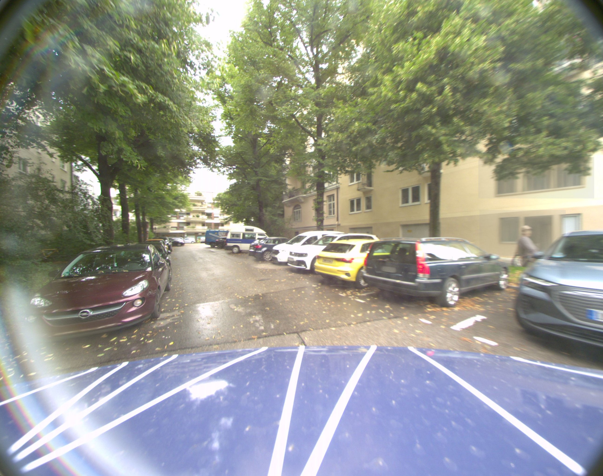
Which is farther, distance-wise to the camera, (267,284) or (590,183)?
(590,183)

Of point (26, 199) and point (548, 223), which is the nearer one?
point (26, 199)

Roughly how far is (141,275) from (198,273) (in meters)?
5.76

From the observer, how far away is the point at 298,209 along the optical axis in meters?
30.9

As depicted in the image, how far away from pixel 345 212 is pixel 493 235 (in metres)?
11.7

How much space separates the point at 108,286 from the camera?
382cm

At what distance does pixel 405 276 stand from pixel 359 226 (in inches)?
624

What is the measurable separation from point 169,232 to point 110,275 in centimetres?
5687

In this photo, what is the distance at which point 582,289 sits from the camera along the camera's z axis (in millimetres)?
2528

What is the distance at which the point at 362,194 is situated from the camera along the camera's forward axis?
19.2 m

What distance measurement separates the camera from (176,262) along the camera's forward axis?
14.0 m

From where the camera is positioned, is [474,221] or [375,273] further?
[474,221]

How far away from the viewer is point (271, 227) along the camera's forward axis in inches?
788

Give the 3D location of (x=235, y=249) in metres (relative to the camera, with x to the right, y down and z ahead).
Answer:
(-5.63, 0.79, 17.82)

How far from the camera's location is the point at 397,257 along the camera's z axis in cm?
442

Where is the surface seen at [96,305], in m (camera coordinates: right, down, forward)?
(-3.33, 1.05, 3.41)

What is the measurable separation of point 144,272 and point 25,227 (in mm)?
5848

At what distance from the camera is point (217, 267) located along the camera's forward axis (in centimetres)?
1134

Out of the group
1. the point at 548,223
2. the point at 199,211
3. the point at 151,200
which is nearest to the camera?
the point at 548,223

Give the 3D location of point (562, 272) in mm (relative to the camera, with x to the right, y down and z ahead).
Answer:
(3721, 468, 3031)

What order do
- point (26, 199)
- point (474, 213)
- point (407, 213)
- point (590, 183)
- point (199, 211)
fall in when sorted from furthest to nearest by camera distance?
point (199, 211), point (407, 213), point (474, 213), point (590, 183), point (26, 199)

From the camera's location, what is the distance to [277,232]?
19876 mm

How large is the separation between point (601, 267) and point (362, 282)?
3989 millimetres
